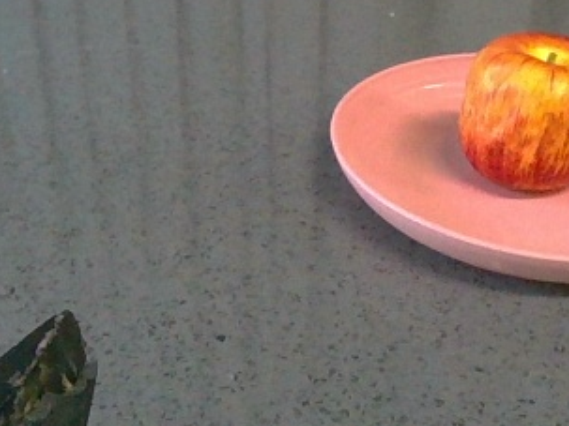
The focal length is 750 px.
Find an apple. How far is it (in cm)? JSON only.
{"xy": [538, 121], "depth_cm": 30.7}
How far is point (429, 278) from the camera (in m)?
0.295
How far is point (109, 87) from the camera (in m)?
0.462
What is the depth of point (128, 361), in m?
0.256
